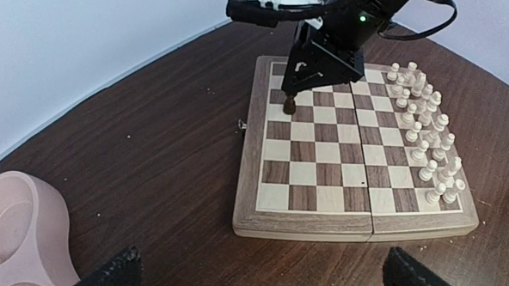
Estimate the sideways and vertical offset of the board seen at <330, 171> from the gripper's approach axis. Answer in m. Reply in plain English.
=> To center the board seen at <330, 171> on the tool axis, the gripper moves 0.075 m right and 0.098 m down.
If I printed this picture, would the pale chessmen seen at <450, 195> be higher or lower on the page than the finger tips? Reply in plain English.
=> The pale chessmen seen at <450, 195> is higher in the picture.
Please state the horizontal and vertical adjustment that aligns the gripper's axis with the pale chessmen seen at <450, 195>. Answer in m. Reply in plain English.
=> To center the pale chessmen seen at <450, 195> on the tool axis, the gripper moves 0.214 m right and 0.107 m down.
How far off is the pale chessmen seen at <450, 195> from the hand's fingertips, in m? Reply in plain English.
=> From the end effector fingertips to the pale chessmen seen at <450, 195> it is 0.283 m.
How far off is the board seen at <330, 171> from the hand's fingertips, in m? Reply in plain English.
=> From the end effector fingertips to the board seen at <330, 171> it is 0.236 m.
